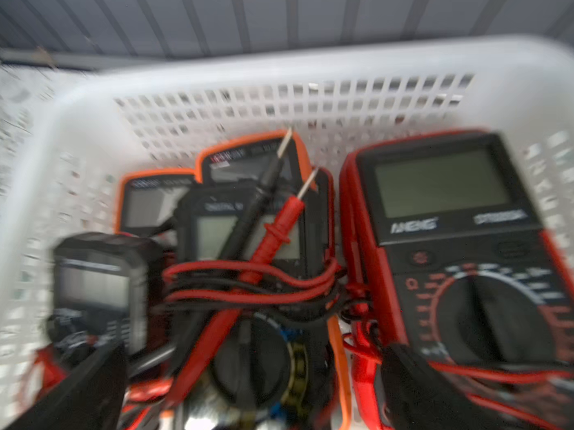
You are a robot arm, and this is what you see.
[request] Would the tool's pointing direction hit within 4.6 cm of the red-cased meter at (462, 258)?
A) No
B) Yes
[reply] A
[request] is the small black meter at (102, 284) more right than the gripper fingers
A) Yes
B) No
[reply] B
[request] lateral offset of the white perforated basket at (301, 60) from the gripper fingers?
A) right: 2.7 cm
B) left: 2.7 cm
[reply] A
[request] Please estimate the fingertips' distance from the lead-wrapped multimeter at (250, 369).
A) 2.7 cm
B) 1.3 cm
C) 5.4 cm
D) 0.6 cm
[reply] C
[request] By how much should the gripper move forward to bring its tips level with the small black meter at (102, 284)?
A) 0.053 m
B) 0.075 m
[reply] A
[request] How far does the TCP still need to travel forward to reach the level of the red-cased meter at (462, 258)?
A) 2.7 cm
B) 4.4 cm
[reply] B
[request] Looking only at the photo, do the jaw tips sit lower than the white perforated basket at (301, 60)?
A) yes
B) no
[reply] A
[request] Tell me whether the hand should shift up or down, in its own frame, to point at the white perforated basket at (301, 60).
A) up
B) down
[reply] A
